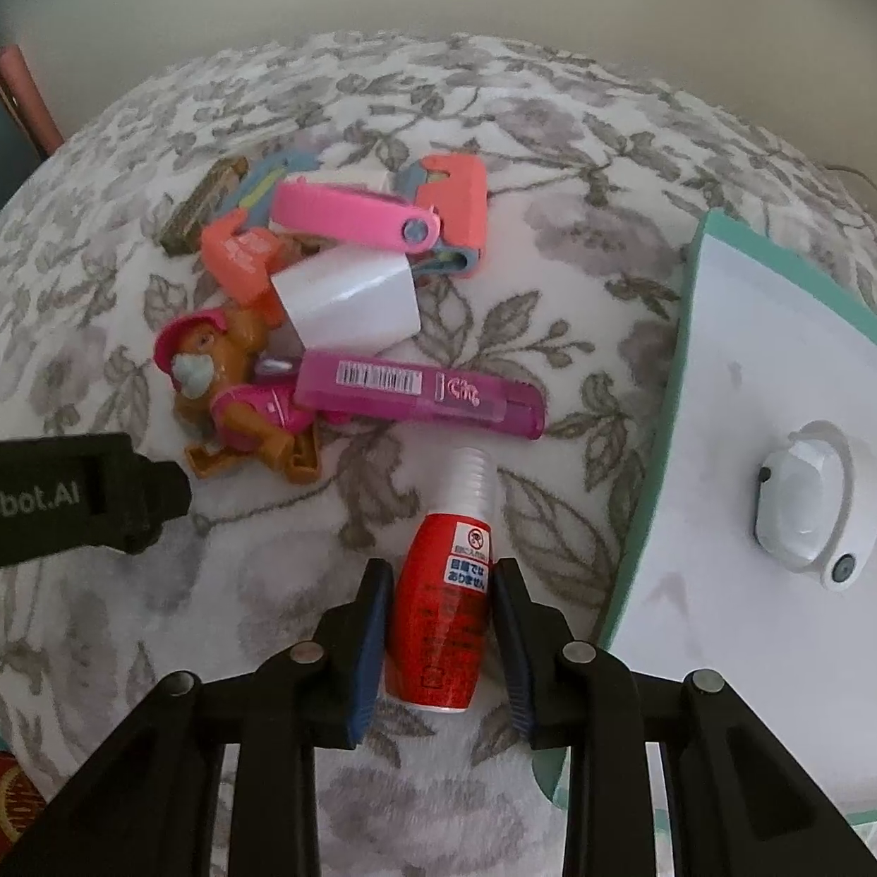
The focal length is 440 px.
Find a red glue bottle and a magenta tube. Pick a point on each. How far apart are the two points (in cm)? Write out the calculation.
Red glue bottle: at (440, 620), depth ≈ 10.3 cm
Magenta tube: at (422, 396), depth ≈ 13.1 cm
Offset across the image ≈ 5.9 cm
Depth offset = 13.1 - 10.3 = 2.8 cm
Straight-line distance = sqrt(offset across the image^2 + depth offset^2) = sqrt(5.9^2 + 2.8^2) = 6.5 cm
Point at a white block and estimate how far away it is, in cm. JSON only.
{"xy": [352, 306], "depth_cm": 12.9}
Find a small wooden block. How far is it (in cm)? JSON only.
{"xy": [204, 204], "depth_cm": 18.6}
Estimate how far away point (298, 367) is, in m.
0.134
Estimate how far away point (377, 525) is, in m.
0.139
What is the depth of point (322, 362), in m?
0.128
